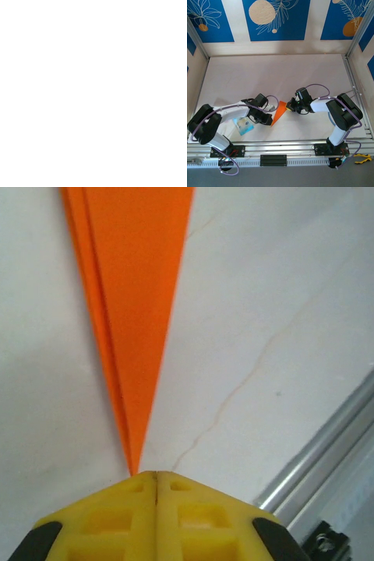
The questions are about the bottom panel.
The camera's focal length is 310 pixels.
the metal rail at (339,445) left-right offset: 131 mm right
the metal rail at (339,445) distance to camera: 216 mm
